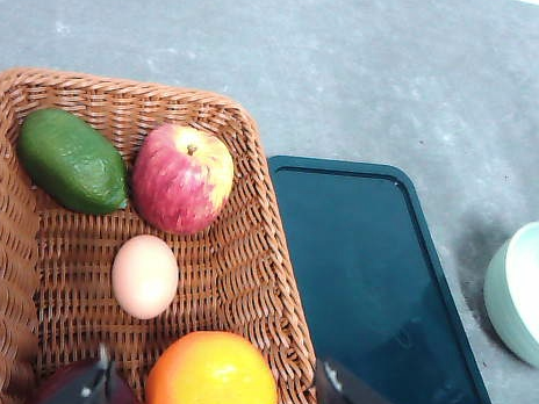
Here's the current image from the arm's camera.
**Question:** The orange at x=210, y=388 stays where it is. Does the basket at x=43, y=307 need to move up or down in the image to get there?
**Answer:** down

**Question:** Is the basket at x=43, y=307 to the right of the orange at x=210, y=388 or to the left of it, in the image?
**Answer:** left

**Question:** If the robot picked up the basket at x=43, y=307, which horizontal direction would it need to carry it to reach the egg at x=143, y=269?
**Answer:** right

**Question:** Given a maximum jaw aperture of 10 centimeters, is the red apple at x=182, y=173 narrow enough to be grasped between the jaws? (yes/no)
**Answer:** Yes.

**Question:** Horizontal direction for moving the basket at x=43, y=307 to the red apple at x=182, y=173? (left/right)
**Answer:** right

